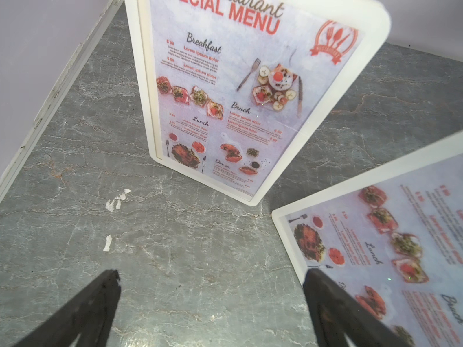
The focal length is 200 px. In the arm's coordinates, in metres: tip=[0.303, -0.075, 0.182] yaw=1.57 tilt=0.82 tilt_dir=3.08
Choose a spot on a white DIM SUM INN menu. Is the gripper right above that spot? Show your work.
White DIM SUM INN menu: at (392, 236)
Spot straight below the gripper: (199, 259)
Gap right in the image ≈ 0.147 m
Gap up in the image ≈ 0.020 m
Image right, in the arm's axes = (cos(yaw), sin(yaw)) = (cos(1.57), sin(1.57)) = (0.001, 1.000)
Image up, in the arm's axes = (-sin(yaw), cos(yaw)) = (-1.000, 0.001)
Move = gap right · image right + gap up · image up = 0.147 · (0.001, 1.000) + 0.020 · (-1.000, 0.001) = (-0.020, 0.147) m
Target = tip + move = (0.303, -0.075) + (-0.020, 0.147) = (0.283, 0.072) m
Length of the move = √((-0.020)² + 0.147²) = 0.148 m
Lined up (within 0.02 m)? 0.148 ≥ 0.02, so no
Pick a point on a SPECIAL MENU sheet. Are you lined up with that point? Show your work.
SPECIAL MENU sheet: at (249, 60)
Spot straight below the gripper: (199, 259)
Gap right in the image ≈ 0.032 m
Gap up in the image ≈ 0.131 m
Image right, in the arm's axes = (cos(yaw), sin(yaw)) = (cos(1.57), sin(1.57)) = (0.001, 1.000)
Image up, in the arm's axes = (-sin(yaw), cos(yaw)) = (-1.000, 0.001)
Move = gap right · image right + gap up · image up = 0.032 · (0.001, 1.000) + 0.131 · (-1.000, 0.001) = (-0.131, 0.032) m
Target = tip + move = (0.303, -0.075) + (-0.131, 0.032) = (0.172, -0.043) m
Length of the move = √((-0.131)² + 0.032²) = 0.135 m
Lined up (within 0.02 m)? 0.135 ≥ 0.02, so no
